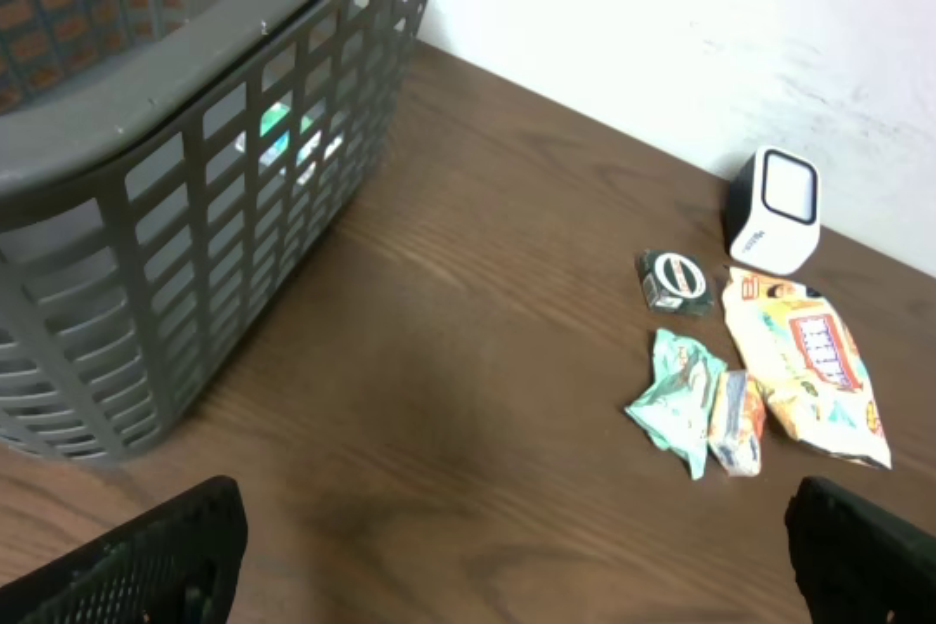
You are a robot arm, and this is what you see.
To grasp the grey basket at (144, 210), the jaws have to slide left.
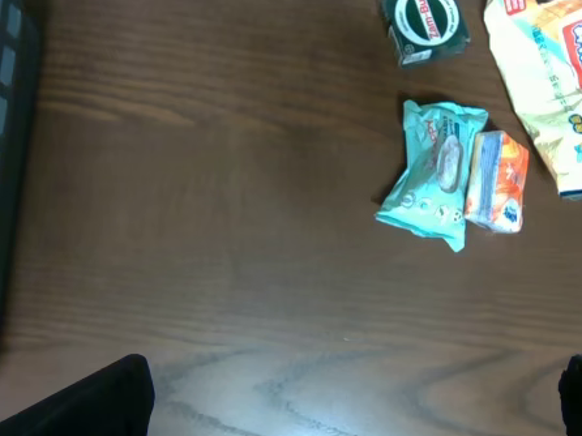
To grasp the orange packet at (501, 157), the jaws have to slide right.
